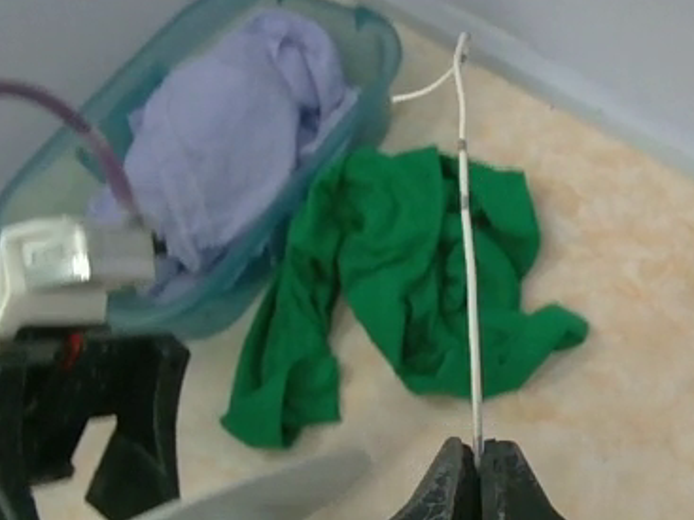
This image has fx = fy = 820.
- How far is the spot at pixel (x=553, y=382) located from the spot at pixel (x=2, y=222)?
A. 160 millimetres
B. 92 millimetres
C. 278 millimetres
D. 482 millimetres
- D. 482 millimetres
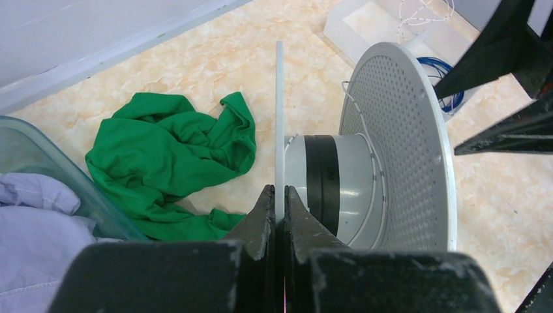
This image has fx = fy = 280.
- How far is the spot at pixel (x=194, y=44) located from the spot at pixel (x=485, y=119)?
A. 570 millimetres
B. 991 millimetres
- A. 570 millimetres
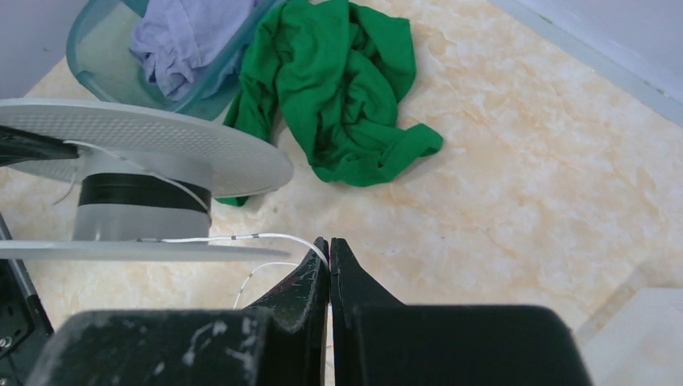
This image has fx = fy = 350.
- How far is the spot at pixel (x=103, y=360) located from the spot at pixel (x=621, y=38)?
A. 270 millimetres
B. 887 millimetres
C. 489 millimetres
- C. 489 millimetres
